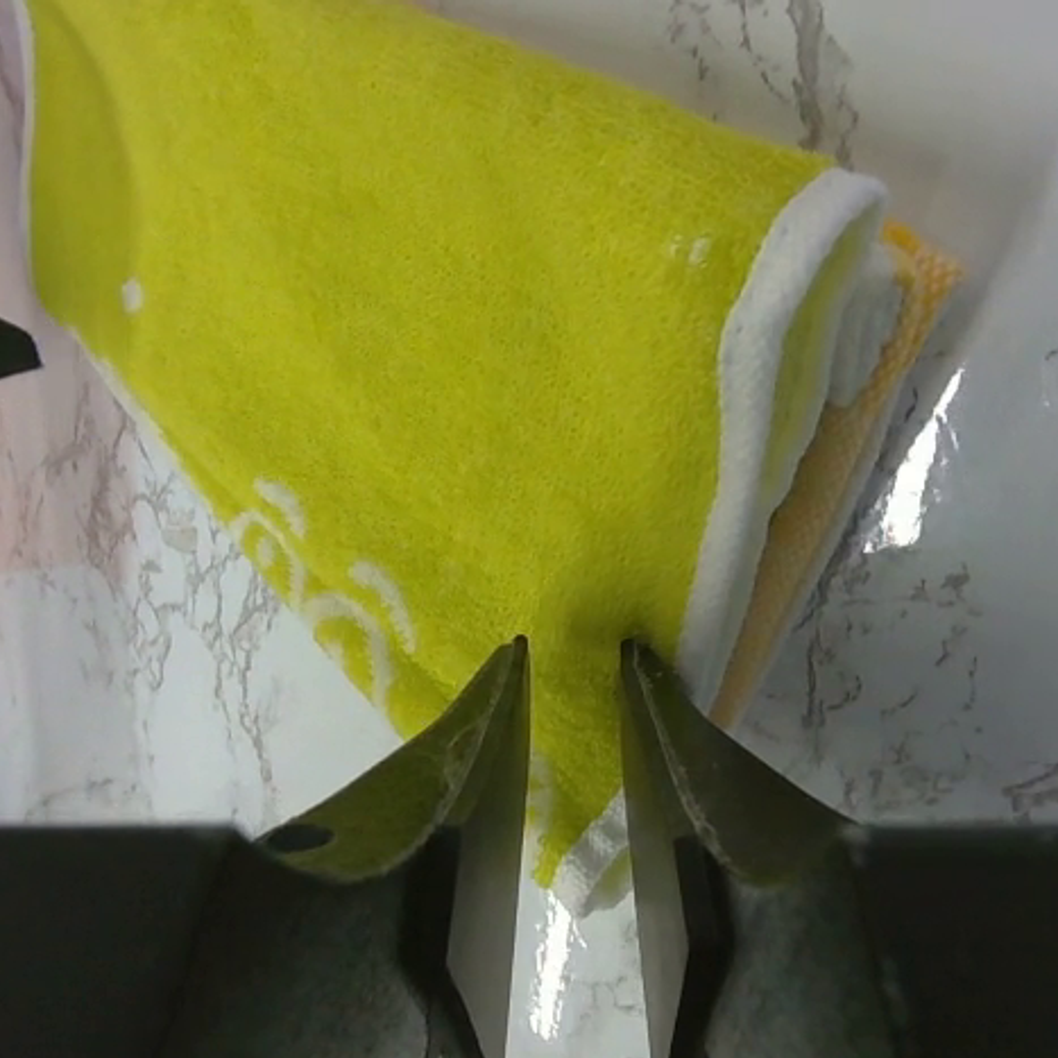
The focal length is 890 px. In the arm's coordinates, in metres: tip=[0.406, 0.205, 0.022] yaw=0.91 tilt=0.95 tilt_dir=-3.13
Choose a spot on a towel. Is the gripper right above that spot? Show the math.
Towel: at (485, 329)
Going straight down, the gripper lands at: (573, 669)
Gap right in the picture ≈ -0.015 m
Gap up in the picture ≈ 0.057 m
Picture right, in the arm's axes = (cos(yaw), sin(yaw)) = (cos(0.91), sin(0.91)) = (0.614, 0.790)
Picture up, in the arm's axes = (-sin(yaw), cos(yaw)) = (-0.790, 0.614)
Move = gap right × picture right + gap up × picture up = -0.015 × (0.614, 0.790) + 0.057 × (-0.790, 0.614) = (-0.054, 0.023) m
Goal = tip + move = (0.406, 0.205) + (-0.054, 0.023) = (0.352, 0.228) m
Length of the move = √((-0.054)² + 0.023²) = 0.059 m
Lined up (within 0.02 m)? 0.059 ≥ 0.02, so no
